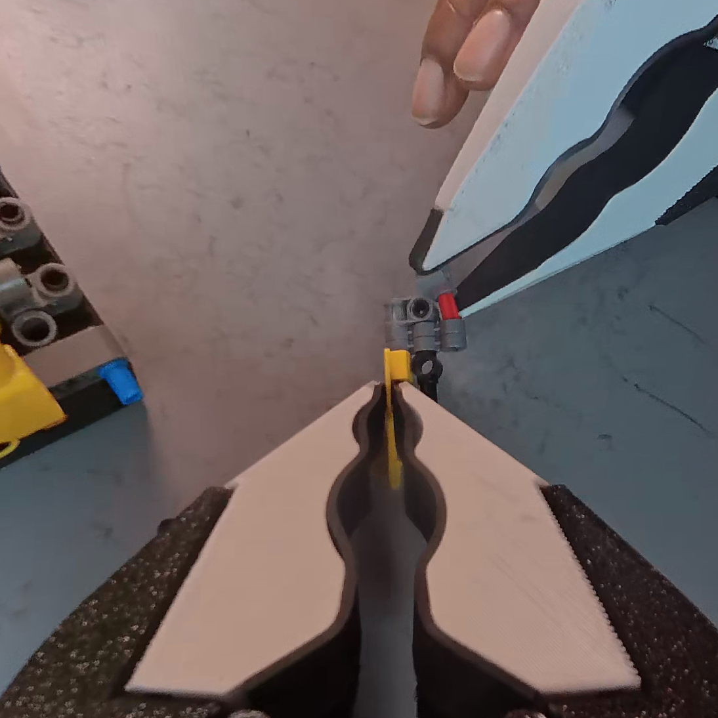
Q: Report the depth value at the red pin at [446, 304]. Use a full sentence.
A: The red pin at [446, 304] sits 151 millimetres from the camera.
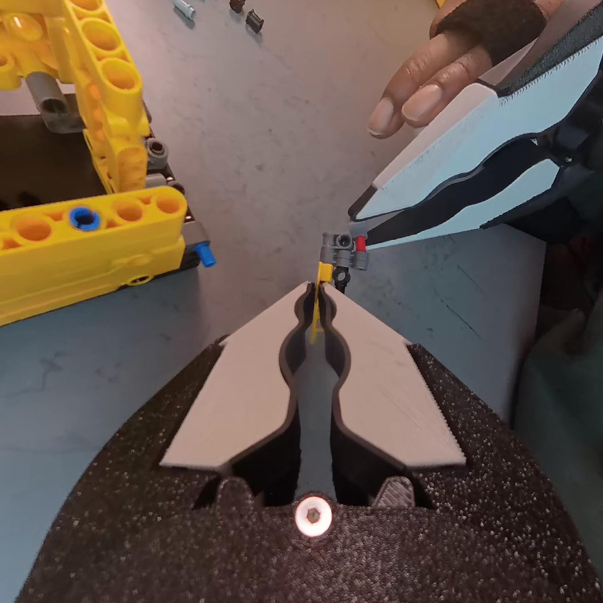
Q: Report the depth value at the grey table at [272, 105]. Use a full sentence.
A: The grey table at [272, 105] sits 189 millimetres from the camera.
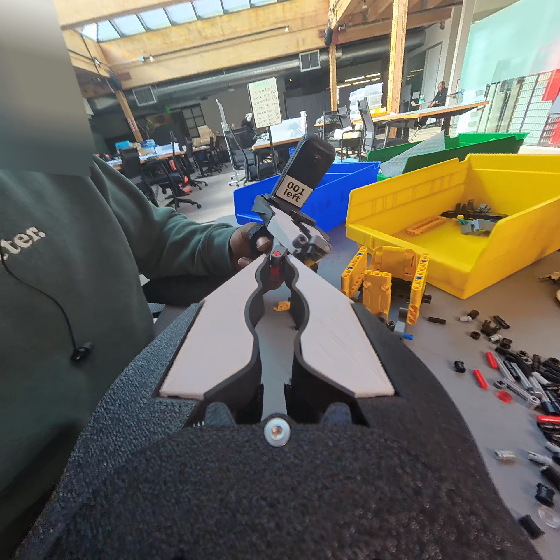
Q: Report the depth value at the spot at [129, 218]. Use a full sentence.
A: The spot at [129, 218] sits 365 millimetres from the camera.
